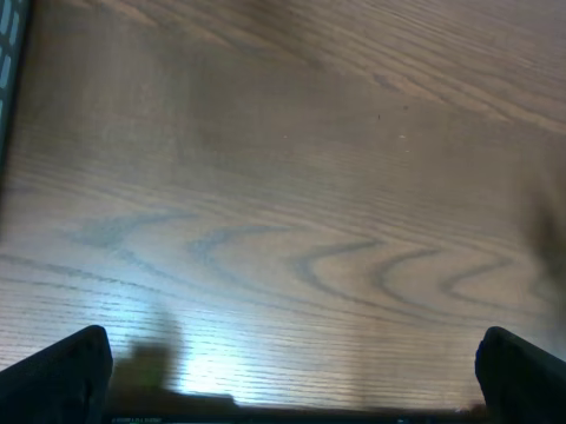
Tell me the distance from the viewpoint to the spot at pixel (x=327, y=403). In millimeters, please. 440mm.
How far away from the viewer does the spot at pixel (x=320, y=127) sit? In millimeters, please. 434mm.
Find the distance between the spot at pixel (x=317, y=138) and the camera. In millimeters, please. 434mm.
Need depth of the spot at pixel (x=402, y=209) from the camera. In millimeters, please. 459mm.
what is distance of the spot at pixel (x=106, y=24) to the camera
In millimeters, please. 381mm.
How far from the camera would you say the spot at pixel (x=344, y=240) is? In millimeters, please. 443mm.
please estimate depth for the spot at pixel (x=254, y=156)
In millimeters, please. 418mm.
